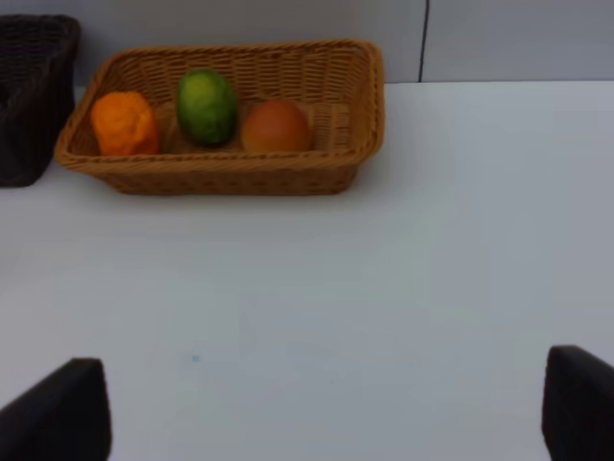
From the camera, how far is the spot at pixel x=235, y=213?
Roughly 54.0 centimeters.

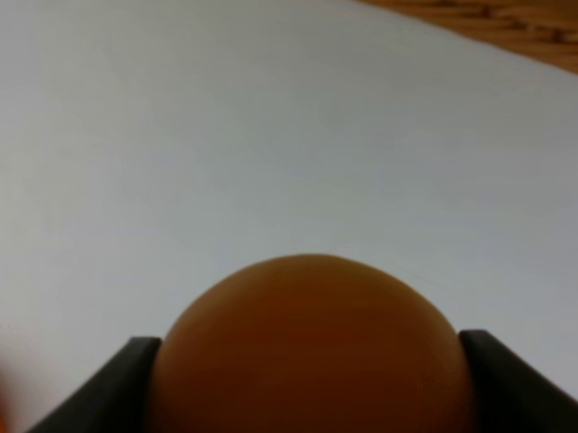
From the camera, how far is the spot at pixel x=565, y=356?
Roughly 29.6 centimeters.

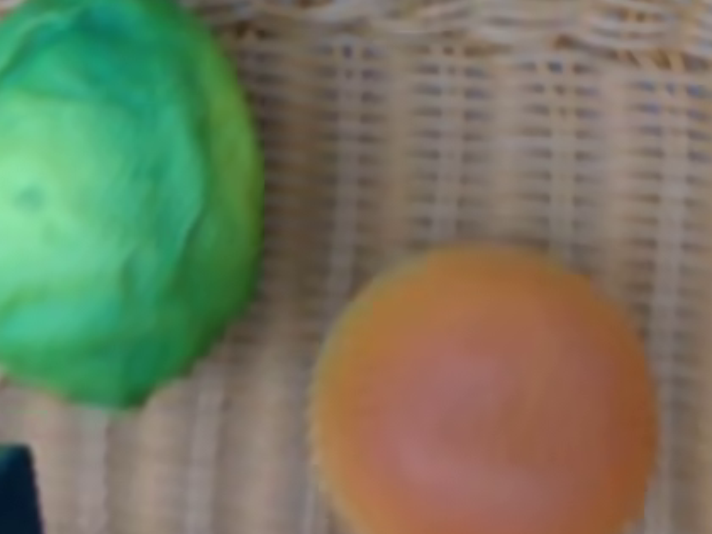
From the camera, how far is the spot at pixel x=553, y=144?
Roughly 23.3 centimeters.

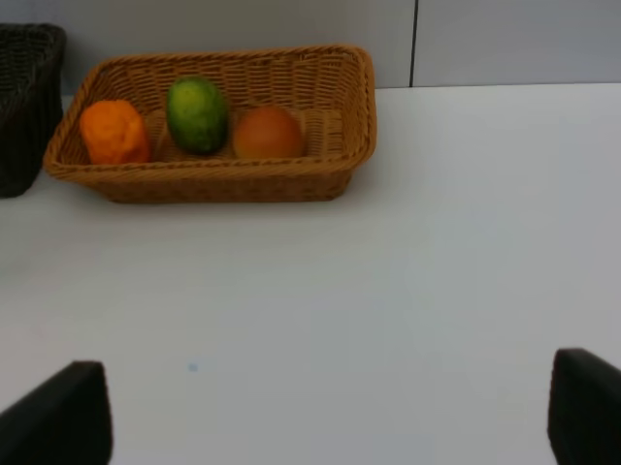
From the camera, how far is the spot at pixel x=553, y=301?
Roughly 45.1 centimeters.

